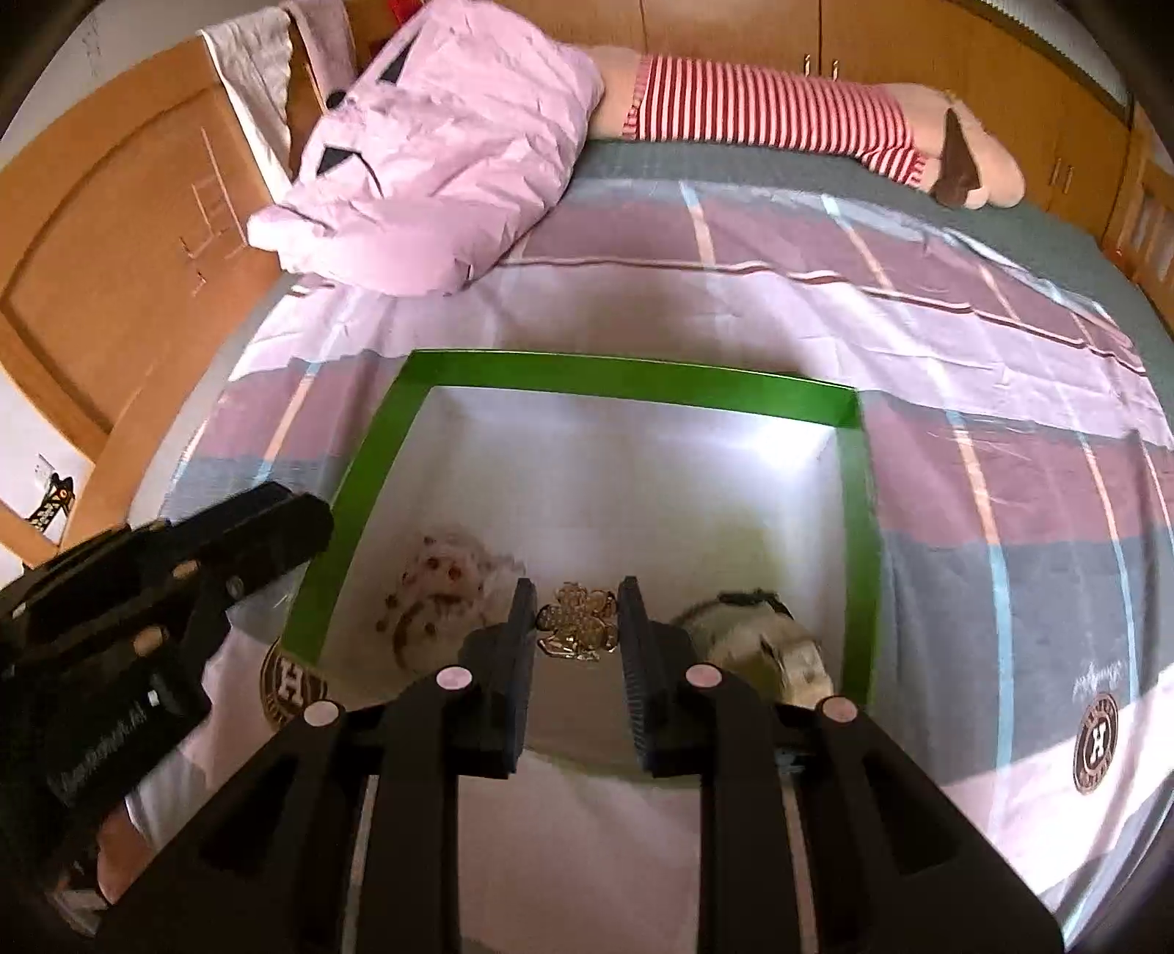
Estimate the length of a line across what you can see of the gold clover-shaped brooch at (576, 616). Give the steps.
Actual size ~ 2.4 cm
Opposite edges: (576, 583), (576, 660)
Size in pixels = 660 - 583 = 77 px
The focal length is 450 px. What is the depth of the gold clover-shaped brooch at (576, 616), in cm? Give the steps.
Distance from the camera = focal length * actual size / size in pixels = 450 * 2.4 / 77 = 14.0 cm
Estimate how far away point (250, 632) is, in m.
0.260
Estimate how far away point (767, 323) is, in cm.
34.8
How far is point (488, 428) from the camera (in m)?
0.321
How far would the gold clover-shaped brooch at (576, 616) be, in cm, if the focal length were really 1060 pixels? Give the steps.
Distance from the camera = focal length * actual size / size in pixels = 1060 * 2.4 / 77 = 33.0 cm
